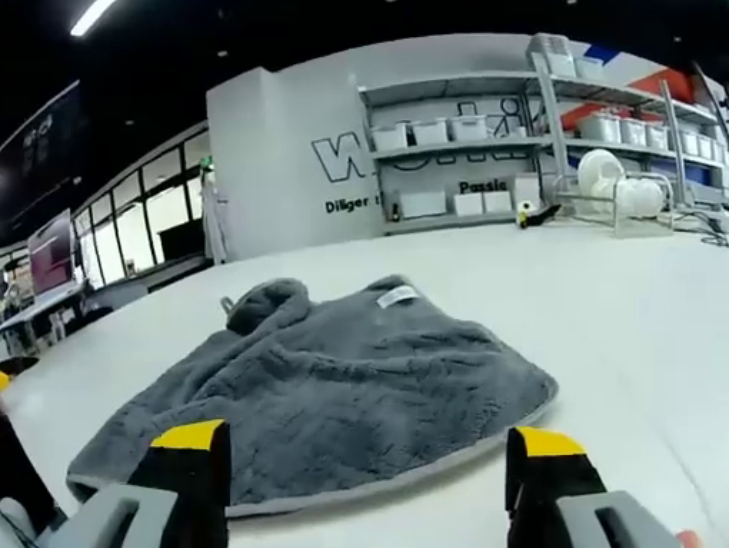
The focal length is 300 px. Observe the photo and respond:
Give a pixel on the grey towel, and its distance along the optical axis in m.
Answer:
(315, 392), 0.215 m

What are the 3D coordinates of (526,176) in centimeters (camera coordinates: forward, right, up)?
(215.2, 133.6, 82.1)

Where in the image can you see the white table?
(659,349)

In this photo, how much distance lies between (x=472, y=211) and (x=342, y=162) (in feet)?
4.28

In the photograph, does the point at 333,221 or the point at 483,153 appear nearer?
the point at 483,153

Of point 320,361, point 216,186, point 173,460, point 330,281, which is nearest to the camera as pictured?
point 173,460

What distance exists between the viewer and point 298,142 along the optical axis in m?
2.77

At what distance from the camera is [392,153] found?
217.4cm

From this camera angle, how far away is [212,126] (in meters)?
2.67

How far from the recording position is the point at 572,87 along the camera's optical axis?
1.81 metres

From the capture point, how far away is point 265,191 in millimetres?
2793

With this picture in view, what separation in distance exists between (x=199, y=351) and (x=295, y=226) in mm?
2724

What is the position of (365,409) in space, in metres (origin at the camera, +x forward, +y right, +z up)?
(0.186, 0.001, -0.090)

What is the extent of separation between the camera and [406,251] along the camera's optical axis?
833 millimetres

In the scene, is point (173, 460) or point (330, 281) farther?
point (330, 281)

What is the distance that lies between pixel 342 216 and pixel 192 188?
240.8 cm

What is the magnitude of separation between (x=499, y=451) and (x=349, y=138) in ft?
9.64

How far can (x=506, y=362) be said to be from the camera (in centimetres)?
20.0

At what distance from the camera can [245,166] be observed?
108.12 inches
